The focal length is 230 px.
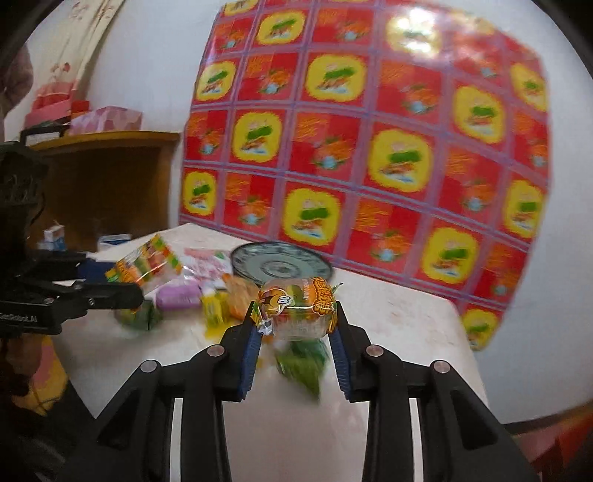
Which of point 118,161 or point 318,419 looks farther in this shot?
point 118,161

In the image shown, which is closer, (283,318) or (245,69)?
(283,318)

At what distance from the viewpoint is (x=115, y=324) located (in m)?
0.18

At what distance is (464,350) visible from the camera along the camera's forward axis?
0.707 ft

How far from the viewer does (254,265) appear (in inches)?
14.94

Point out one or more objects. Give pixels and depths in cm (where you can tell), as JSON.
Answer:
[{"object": "matching gummy packet", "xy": [296, 307], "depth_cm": 10.8}, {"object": "wooden shelf", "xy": [103, 178]}, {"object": "patterned plate", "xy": [281, 263], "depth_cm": 40.6}]

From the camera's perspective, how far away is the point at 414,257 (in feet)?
1.32

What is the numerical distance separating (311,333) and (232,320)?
0.440ft

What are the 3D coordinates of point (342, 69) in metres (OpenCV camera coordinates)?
(0.088, -0.349, 0.337)

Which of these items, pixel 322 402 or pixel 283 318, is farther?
pixel 322 402

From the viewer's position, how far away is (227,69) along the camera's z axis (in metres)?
0.40

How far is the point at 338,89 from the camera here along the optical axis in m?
0.35

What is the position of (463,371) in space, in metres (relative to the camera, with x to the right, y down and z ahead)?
(0.192, 0.142, 0.183)

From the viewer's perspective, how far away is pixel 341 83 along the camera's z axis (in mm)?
349

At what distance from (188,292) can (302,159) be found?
0.32 metres

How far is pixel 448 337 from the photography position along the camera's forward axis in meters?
0.25

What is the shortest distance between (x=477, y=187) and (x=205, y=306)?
0.48 meters

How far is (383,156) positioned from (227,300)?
0.35 metres
